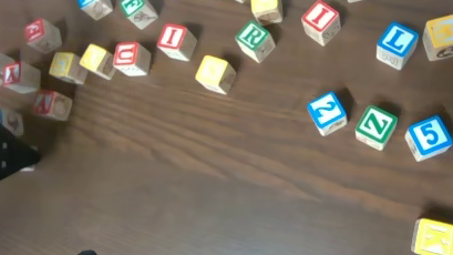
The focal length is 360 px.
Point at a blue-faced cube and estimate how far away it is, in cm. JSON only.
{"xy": [325, 108], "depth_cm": 35.5}
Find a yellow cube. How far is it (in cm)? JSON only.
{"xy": [435, 233], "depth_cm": 30.5}
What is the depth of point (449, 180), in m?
0.340
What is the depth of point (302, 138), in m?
0.385
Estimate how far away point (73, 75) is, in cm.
45.6
